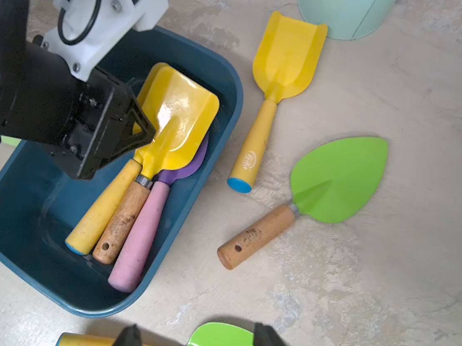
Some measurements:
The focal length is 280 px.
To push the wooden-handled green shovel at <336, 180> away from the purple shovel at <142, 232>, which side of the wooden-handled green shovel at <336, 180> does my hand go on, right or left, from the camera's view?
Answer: left
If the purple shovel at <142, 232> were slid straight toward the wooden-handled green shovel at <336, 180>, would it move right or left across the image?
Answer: right
